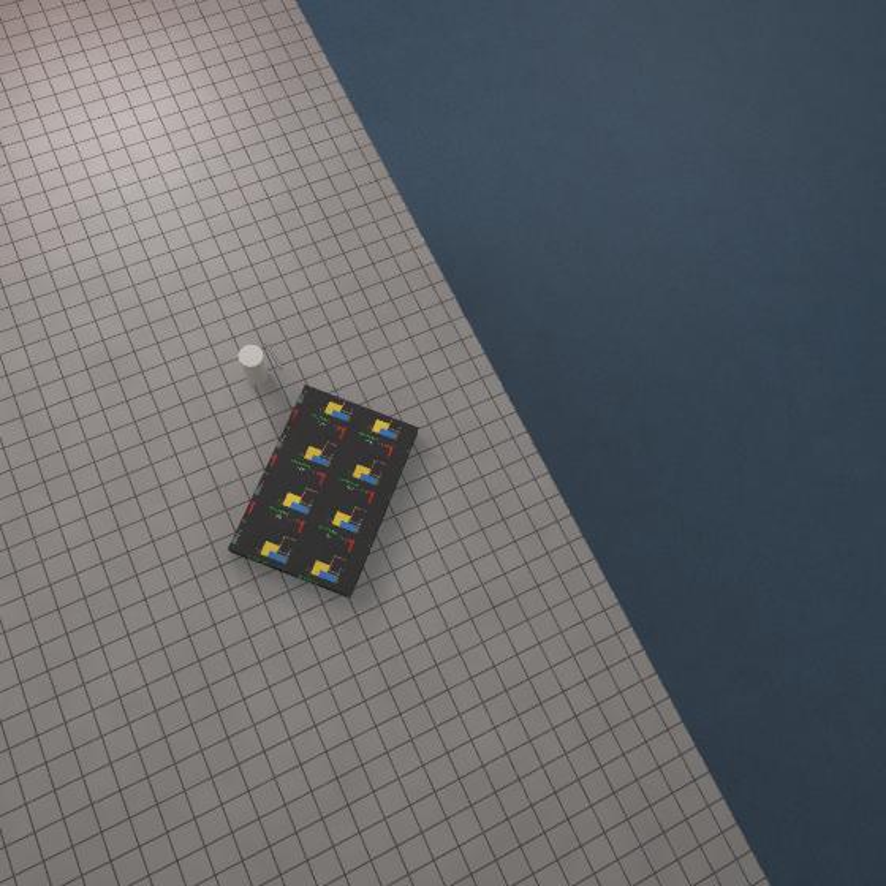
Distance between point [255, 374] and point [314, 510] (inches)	6.4
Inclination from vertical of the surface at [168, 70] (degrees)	90
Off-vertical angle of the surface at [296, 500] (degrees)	90
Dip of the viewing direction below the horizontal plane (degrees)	70
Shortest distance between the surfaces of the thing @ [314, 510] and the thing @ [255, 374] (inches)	1.8
